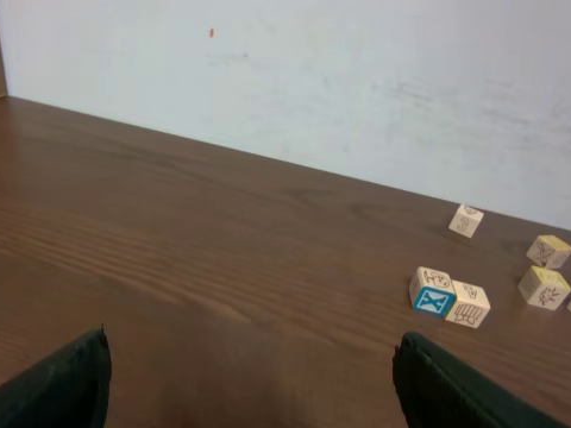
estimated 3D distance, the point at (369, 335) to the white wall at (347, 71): 37 cm.
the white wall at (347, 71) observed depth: 55 cm.
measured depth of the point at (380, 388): 30 cm.
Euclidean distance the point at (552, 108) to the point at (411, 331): 39 cm.
